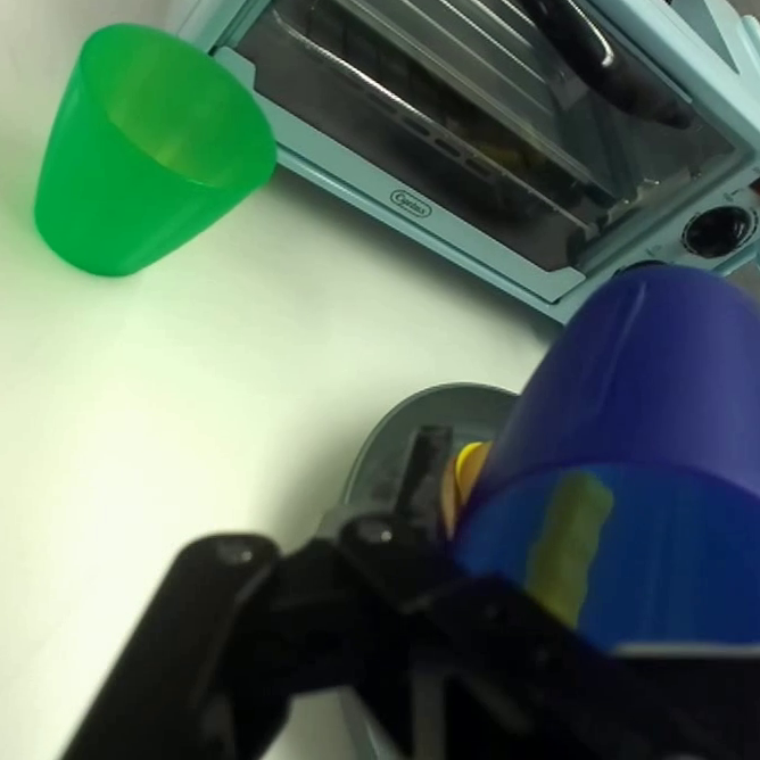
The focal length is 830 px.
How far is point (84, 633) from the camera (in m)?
0.27
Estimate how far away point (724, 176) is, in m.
0.48
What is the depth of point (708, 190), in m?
0.48
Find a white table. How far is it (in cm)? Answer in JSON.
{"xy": [118, 419], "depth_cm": 31.7}
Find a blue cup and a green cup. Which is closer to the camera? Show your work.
Blue cup: at (665, 373), depth ≈ 14.9 cm
Green cup: at (134, 168), depth ≈ 29.9 cm
Compare the depths: 14.9 < 29.9
Closer: blue cup
